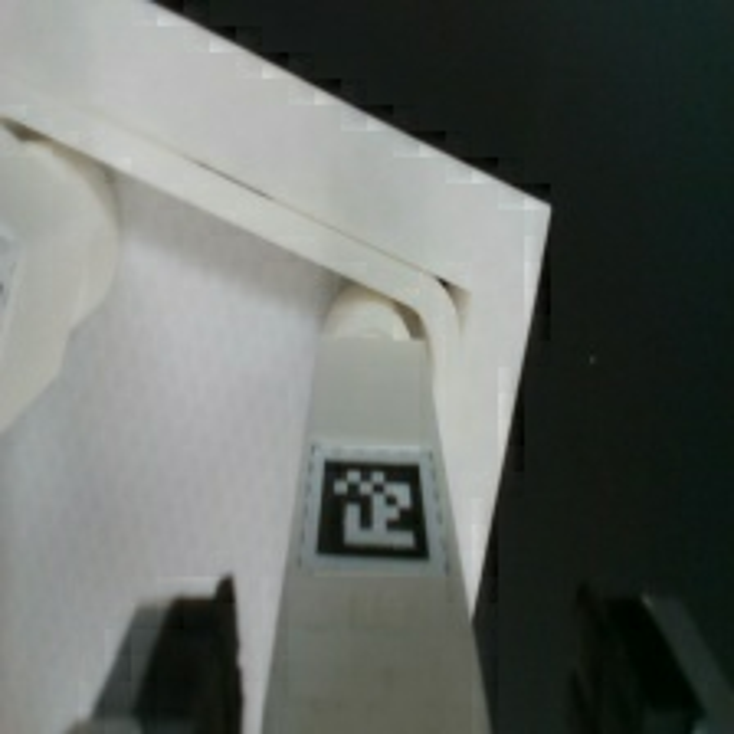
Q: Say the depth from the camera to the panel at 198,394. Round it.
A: 0.19 metres.
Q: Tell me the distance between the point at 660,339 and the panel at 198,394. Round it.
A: 0.17 metres.
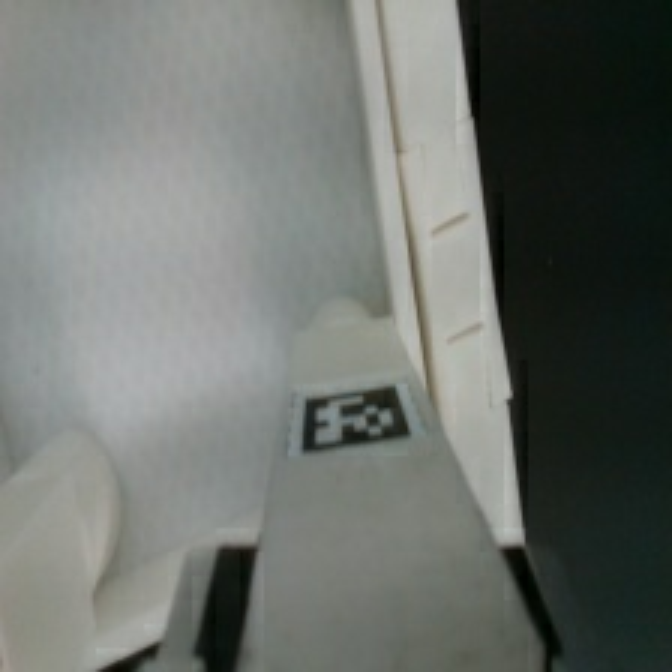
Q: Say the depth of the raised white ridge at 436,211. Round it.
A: 0.14 metres.
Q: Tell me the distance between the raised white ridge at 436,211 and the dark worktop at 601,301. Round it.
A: 0.08 metres.
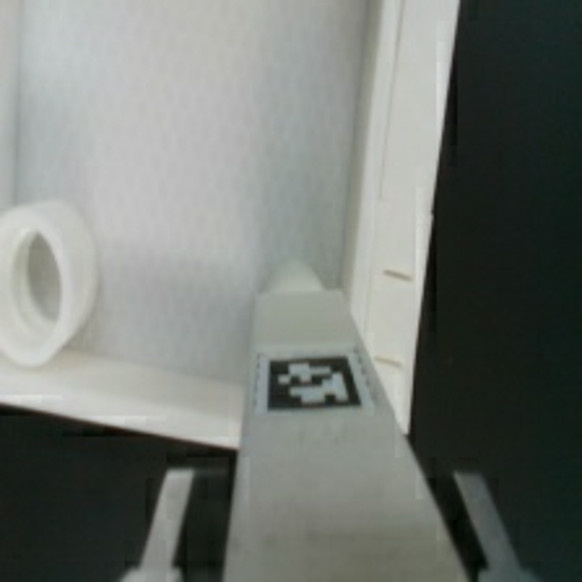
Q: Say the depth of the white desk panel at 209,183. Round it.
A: 0.18 metres.
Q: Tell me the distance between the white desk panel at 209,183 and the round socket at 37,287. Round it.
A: 0.08 metres.
